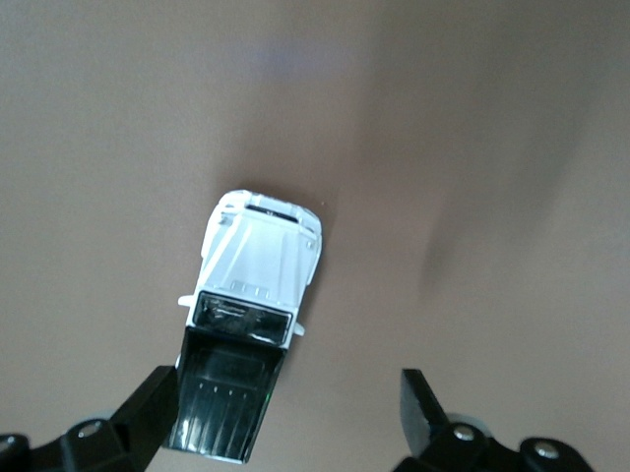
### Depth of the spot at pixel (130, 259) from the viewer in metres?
0.197

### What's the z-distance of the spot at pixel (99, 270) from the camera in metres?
0.200

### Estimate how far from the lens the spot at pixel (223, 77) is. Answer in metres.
0.166

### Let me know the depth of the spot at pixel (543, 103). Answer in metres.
0.172

